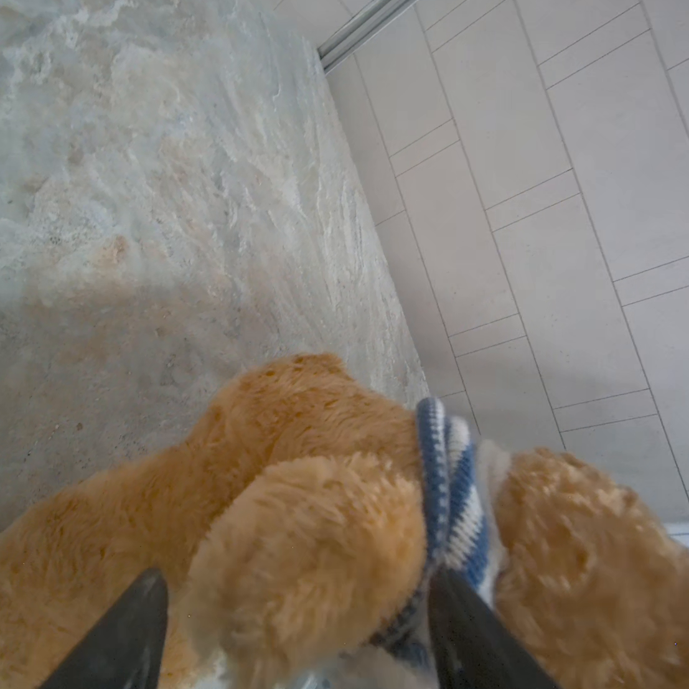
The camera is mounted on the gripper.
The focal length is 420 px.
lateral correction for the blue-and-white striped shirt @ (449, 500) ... Right 4.3 cm
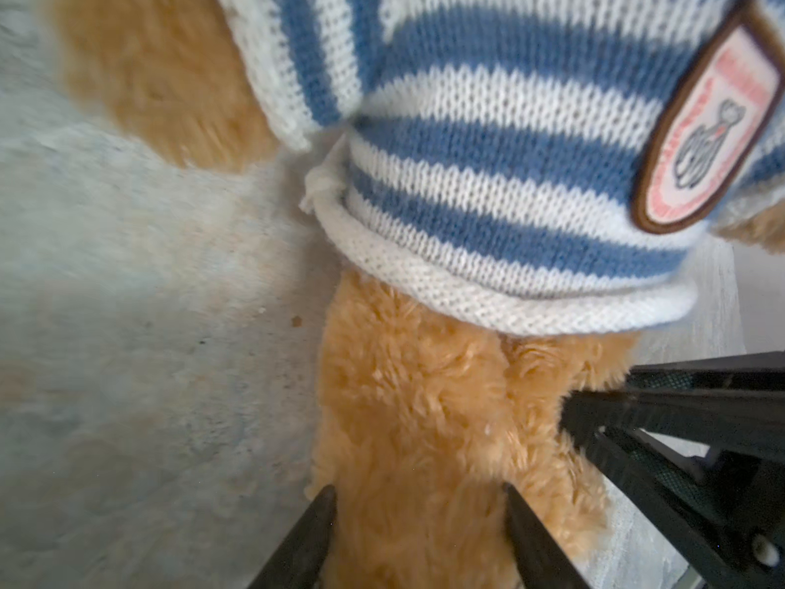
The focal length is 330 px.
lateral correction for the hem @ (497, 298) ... Right 2.0 cm
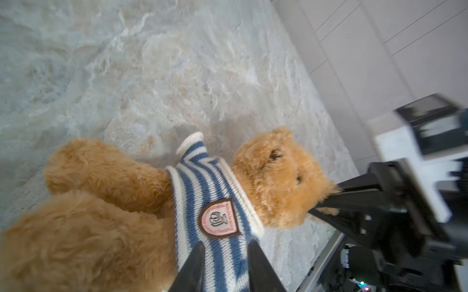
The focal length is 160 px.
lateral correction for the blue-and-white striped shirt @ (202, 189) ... Left 2.1 cm
